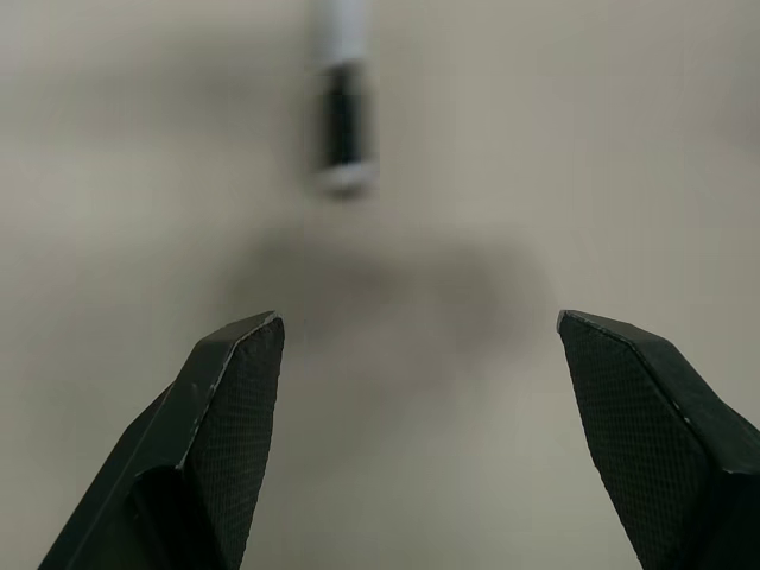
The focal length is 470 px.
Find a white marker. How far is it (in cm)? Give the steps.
Position in the image: (347, 160)
Endpoints: (324, 96), (363, 96)
Span in the image = 363 - 324 = 39 px
Physical span ≈ 1.2 cm
Distance = focal length × physical span / span in the image = 470 × 1.2 / 39 = 14.5 cm
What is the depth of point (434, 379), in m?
0.128
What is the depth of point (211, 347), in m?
0.075
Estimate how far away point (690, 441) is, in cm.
6.1
